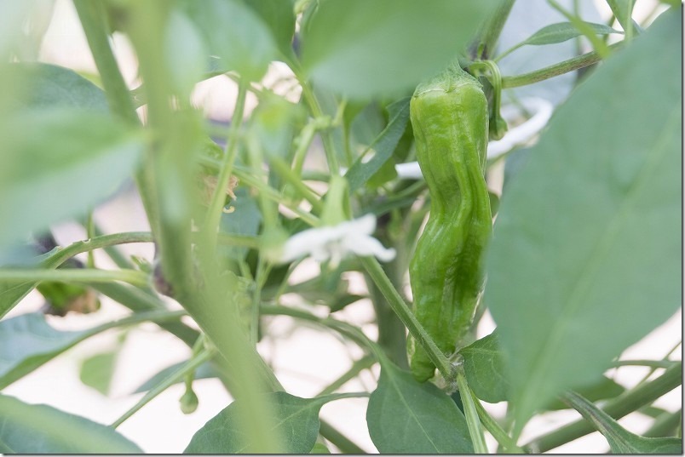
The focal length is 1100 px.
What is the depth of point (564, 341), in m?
0.202
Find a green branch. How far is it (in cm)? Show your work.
Pixel: (611, 409)
Endpoints: (529, 452), (681, 374)
Apparent size = √((681 − 529)² + (452 − 374)²) = 171 px
Real size ≈ 4.8 cm
Distance from the camera = focal length × real size / apparent size = 1100 × 4.8 / 171 = 30.9 cm
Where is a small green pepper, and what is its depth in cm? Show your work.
Pixel: (451, 209)
Endpoints: (428, 378), (454, 64)
Apparent size = √((454 − 428)² + (378 − 64)²) = 315 px
Real size ≈ 8.3 cm
Distance from the camera = focal length × real size / apparent size = 1100 × 8.3 / 315 = 29.0 cm
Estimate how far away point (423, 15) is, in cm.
18.4
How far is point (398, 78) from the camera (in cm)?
18.4
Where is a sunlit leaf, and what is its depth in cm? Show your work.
Pixel: (414, 417)
Endpoints: (371, 393), (473, 449)
Apparent size = √((473 − 371)² + (449 − 393)²) = 116 px
Real size ≈ 2.8 cm
Distance from the camera = focal length × real size / apparent size = 1100 × 2.8 / 116 = 26.6 cm
